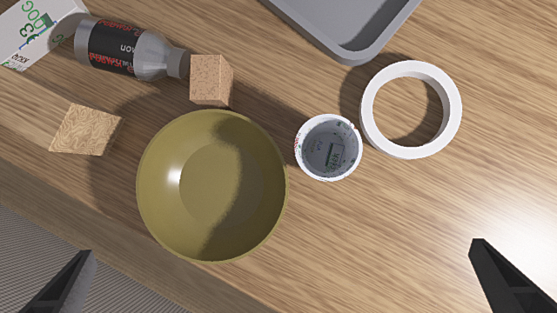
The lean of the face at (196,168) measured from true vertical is 90°.
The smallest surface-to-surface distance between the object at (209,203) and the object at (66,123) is 5.3 centimetres.
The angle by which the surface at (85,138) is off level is 90°.
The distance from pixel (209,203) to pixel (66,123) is 16.1 centimetres.
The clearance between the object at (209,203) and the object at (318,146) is 1.4 centimetres.
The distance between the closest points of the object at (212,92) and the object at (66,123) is 8.9 centimetres.
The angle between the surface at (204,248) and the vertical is 32°.
